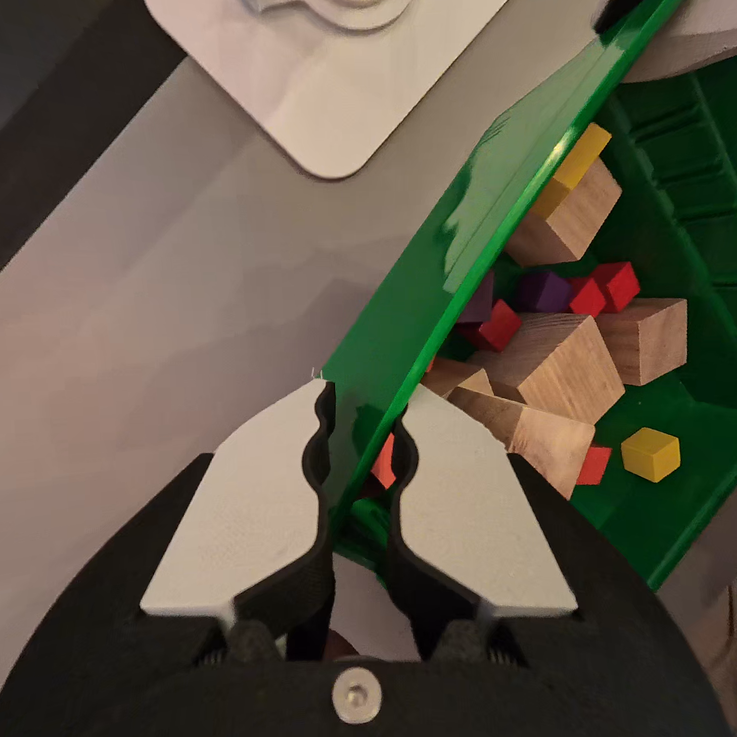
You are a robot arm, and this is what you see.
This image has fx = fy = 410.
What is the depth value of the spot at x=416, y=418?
Around 104 millimeters.
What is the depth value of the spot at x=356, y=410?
Around 128 millimeters.
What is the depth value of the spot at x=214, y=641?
Around 56 millimeters.
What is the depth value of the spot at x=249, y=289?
Around 281 millimeters.
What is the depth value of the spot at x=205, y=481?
Around 82 millimeters.
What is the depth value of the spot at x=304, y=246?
Around 286 millimeters.
